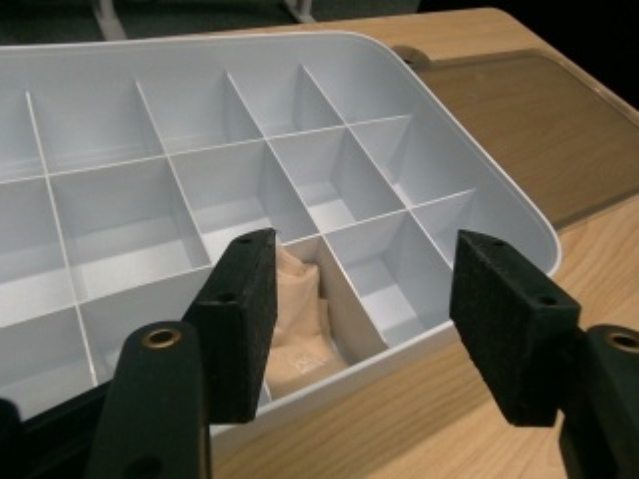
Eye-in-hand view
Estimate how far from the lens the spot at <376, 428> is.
24 cm, roughly.
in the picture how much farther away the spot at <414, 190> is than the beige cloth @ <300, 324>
By about 11 cm.
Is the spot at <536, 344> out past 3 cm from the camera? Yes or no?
Yes
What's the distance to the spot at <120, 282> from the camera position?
I'd say 25 cm.
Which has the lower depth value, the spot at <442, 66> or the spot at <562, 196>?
Looks like the spot at <562, 196>.
